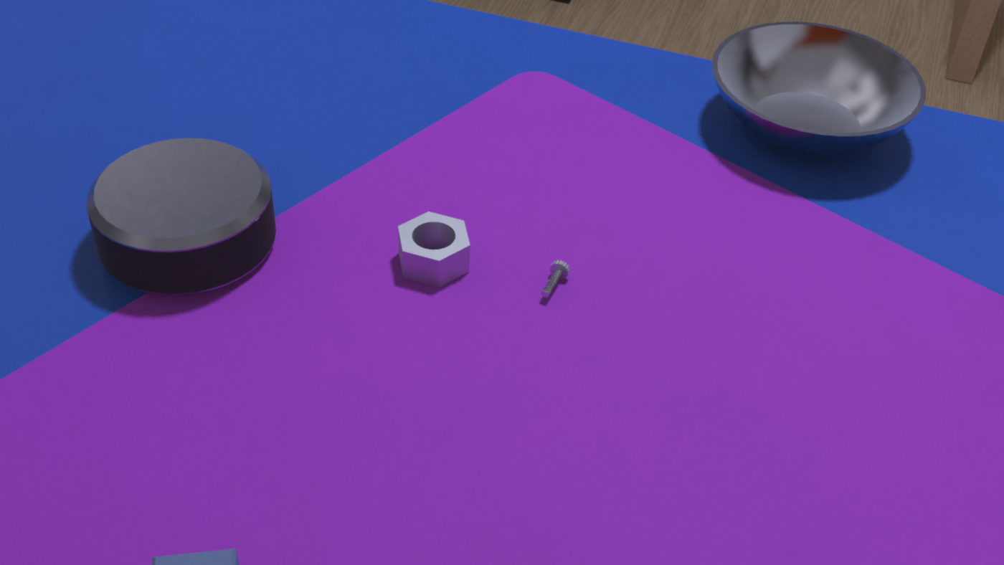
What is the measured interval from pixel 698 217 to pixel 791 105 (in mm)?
122

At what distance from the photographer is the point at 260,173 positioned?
0.57 m

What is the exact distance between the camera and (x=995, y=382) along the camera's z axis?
532mm

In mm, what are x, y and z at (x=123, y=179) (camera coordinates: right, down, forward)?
(-178, -49, 559)

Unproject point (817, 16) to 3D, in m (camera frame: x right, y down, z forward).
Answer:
(0.606, -0.510, 2.277)

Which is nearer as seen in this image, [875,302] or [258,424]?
[258,424]

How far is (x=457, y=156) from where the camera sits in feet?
2.11

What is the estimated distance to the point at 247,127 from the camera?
656 mm

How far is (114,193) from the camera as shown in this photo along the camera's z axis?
55.1 centimetres

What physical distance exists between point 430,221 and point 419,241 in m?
0.01

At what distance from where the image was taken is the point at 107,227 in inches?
21.08

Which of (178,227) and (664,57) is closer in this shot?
(178,227)

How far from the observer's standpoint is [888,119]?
66.1 cm

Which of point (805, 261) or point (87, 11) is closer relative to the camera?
point (805, 261)

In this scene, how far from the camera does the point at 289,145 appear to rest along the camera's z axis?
645 mm

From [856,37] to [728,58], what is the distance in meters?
0.08

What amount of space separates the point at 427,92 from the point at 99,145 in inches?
7.25
